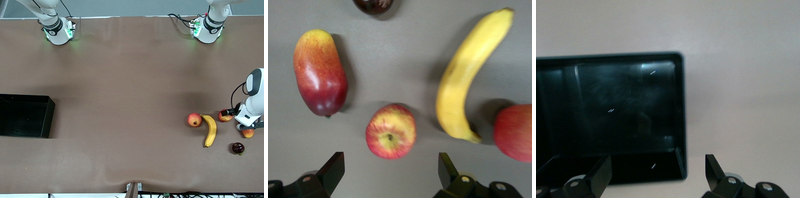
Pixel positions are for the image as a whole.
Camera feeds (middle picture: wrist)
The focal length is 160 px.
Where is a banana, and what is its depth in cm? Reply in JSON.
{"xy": [467, 74], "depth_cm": 20.5}
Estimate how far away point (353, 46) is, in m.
0.24
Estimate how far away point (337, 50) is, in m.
0.25
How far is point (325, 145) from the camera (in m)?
0.30
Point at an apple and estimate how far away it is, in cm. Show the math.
Pixel: (391, 131)
Edges: (379, 156), (404, 107)
Size in the image = √((404 - 379)² + (156 - 107)²) = 55 px
Physical size ≈ 7.8 cm
Depth = focal length · physical size / size in the image = 160 · 7.8 / 55 = 22.7 cm
